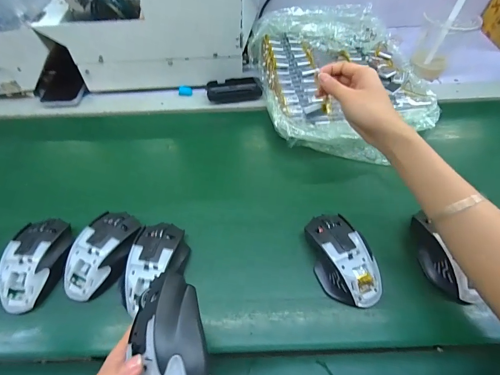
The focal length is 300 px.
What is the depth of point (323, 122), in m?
0.55
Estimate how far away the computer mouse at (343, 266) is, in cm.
37.2
